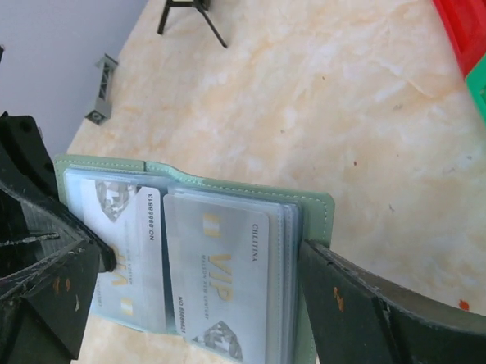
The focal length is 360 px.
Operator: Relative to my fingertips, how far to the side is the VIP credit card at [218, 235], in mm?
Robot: Right 10 mm.
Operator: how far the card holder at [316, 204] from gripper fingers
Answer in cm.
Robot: 5.2 cm.
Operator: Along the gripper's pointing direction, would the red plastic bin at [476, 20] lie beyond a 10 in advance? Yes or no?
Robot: No.
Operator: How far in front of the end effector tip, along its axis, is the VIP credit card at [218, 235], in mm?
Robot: 10 mm.
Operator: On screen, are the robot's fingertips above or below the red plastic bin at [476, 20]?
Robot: Below.
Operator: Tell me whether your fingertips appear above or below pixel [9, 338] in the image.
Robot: Above.
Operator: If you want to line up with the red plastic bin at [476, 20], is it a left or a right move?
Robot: Right.
